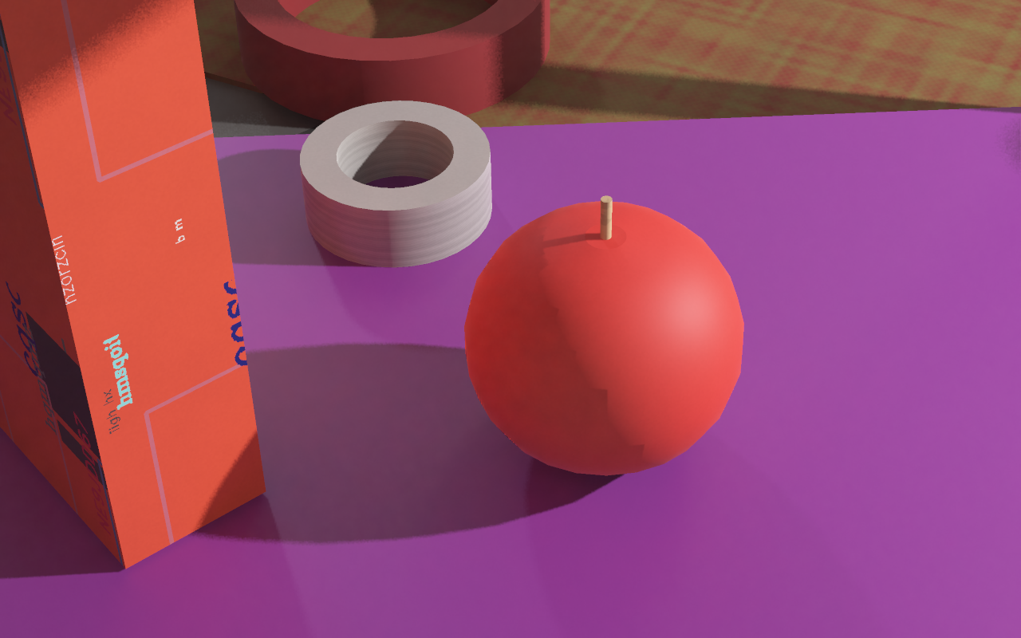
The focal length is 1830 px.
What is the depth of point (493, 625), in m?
0.396
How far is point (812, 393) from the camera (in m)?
0.451
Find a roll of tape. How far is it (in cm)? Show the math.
Pixel: (400, 212)
Opposite edges: (302, 187), (490, 180)
Size in pixels = sqrt((490 - 302)^2 + (187 - 180)^2) = 188 px
Physical size: about 5.0 cm
Distance = focal length * physical size / size in pixels = 1830 * 5.0 / 188 = 48.7 cm
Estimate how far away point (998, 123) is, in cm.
53.8
